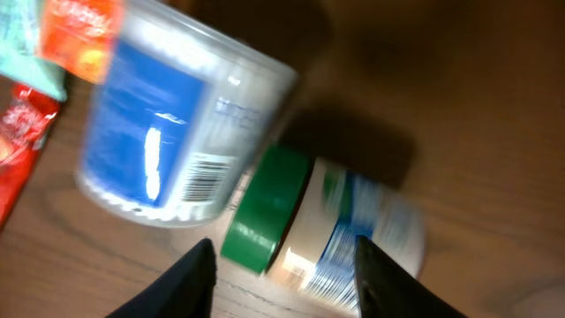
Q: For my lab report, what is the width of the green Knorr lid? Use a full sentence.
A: A gripper closing on the green Knorr lid needs an opening of about 2.1 cm.
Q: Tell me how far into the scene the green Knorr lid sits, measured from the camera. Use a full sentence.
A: The camera depth at the green Knorr lid is 11.8 cm.
